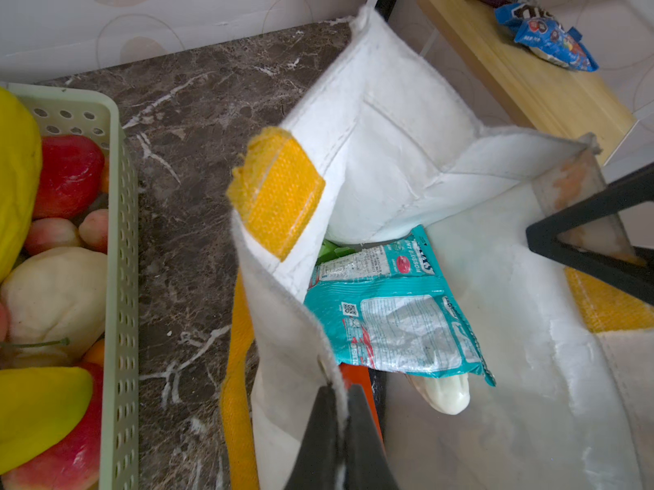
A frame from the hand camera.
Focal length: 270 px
What's the z-distance of the spot at (192, 66) from the camera? 0.360 m
What's the z-distance of the spot at (316, 139) from the camera? 0.114 m
What's the z-distance of the spot at (641, 266) from the camera? 0.129 m
What's the z-distance of the spot at (639, 411) from the camera? 0.150 m
What's the z-distance of the spot at (118, 20) from the camera? 0.318 m
What's the z-distance of the spot at (247, 40) from the camera? 0.402 m
So how far away from us is the spot at (24, 466) in this picture? 0.166 m
